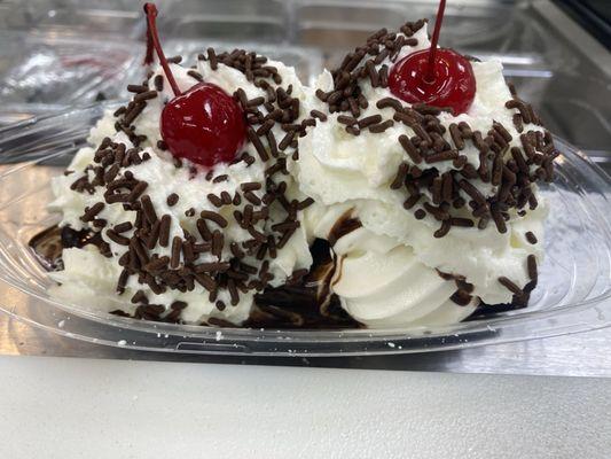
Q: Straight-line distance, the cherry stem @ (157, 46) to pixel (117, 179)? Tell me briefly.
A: approx 3.6cm
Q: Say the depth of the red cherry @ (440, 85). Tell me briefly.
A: 20.2cm from the camera.
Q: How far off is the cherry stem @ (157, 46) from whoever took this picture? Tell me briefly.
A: It's about 20.5cm away.
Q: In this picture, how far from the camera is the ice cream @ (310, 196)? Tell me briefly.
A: 21.4cm or so.
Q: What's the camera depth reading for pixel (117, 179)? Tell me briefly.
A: Approximately 20.9cm.
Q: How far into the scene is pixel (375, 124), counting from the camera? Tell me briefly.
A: I'd say 20.1cm.
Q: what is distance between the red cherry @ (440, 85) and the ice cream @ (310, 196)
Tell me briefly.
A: Close to 4.5cm.
